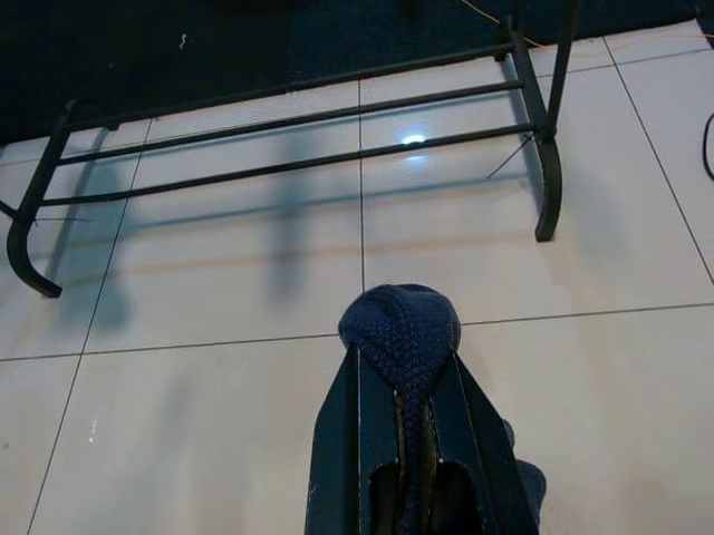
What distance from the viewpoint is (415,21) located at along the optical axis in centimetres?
114.2

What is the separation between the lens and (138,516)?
0.71m

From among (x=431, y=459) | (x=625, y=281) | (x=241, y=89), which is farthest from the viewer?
(x=241, y=89)

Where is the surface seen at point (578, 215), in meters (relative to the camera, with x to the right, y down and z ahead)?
(0.398, -0.085, 0.816)

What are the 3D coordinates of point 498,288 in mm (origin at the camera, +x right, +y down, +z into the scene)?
(241, 45, 780)

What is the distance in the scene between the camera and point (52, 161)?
967 mm

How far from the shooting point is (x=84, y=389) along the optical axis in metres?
0.84

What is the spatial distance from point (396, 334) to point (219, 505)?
2.467 ft

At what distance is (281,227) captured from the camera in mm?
924

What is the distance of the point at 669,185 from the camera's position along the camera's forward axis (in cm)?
81.1

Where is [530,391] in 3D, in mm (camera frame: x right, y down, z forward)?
(264, 200, 692)

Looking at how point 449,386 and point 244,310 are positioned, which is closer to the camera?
point 449,386

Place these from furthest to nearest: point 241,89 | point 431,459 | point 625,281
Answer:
point 241,89
point 625,281
point 431,459

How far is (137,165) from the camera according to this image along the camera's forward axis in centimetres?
110.0

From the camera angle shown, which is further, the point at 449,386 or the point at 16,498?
the point at 16,498

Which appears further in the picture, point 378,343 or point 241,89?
point 241,89

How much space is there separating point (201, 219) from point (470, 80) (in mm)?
679

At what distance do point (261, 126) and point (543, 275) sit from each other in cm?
61.8

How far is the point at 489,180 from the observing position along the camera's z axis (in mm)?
886

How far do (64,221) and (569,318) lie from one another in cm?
111.1

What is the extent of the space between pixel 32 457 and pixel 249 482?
1.369 feet

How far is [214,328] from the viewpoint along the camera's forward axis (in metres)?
0.85

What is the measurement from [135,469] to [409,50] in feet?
3.47
